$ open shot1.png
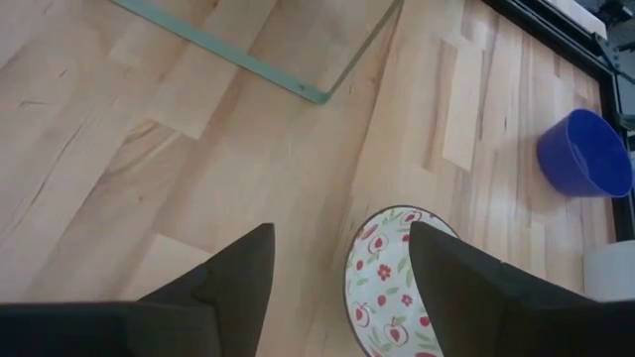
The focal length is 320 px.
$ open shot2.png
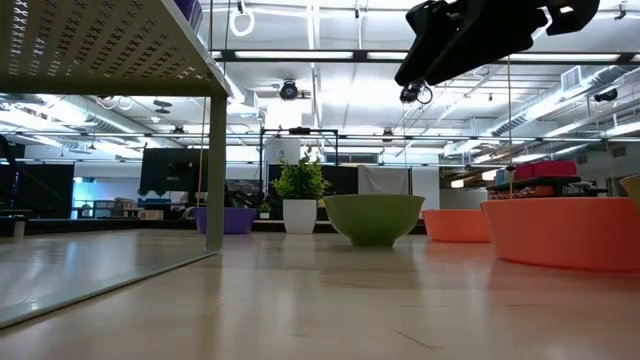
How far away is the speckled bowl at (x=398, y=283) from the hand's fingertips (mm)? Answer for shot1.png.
Approx. 206 mm
